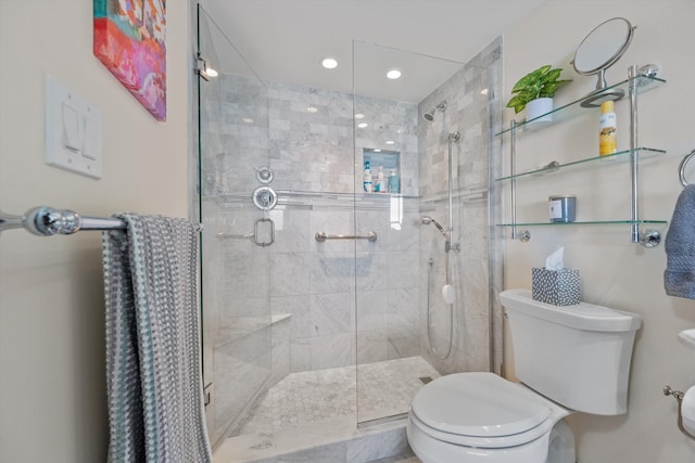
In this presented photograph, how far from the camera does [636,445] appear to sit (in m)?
1.06

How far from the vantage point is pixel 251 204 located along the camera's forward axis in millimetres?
1829

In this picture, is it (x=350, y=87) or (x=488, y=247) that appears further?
(x=350, y=87)

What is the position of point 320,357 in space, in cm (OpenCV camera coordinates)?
(-20, 96, 221)

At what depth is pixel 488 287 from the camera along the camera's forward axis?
171 cm

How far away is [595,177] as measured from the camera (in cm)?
118

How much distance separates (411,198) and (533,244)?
2.52 feet

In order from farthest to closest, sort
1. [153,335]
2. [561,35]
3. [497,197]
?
[497,197] → [561,35] → [153,335]

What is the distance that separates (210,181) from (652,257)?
1.80m

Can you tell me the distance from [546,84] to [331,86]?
1.43m

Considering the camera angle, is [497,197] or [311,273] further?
[311,273]

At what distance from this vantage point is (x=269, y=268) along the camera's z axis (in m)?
2.07

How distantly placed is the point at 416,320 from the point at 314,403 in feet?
2.74

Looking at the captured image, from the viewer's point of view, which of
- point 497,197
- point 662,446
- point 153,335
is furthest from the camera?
point 497,197

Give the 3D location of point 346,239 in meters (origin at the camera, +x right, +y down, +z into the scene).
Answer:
(0.00, 0.06, 2.26)

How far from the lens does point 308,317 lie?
2209 millimetres

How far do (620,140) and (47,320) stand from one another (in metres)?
1.72

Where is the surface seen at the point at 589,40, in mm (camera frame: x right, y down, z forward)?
(990, -783, 1182)

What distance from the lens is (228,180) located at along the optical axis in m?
1.60

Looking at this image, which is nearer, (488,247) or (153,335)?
(153,335)

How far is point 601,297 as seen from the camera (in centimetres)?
117

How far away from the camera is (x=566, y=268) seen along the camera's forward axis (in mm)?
1287

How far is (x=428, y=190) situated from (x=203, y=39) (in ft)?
4.89
